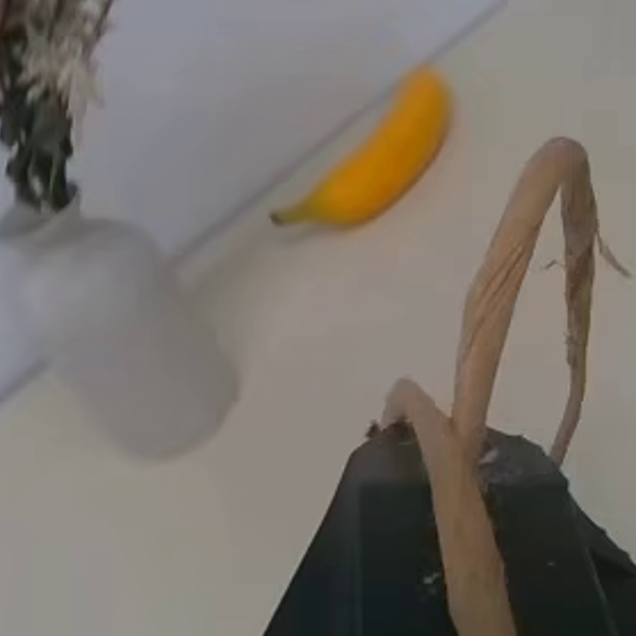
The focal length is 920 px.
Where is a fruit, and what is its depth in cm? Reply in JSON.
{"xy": [374, 176], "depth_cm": 56.4}
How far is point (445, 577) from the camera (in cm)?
6.6
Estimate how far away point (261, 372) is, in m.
0.514
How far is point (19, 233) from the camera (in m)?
0.409
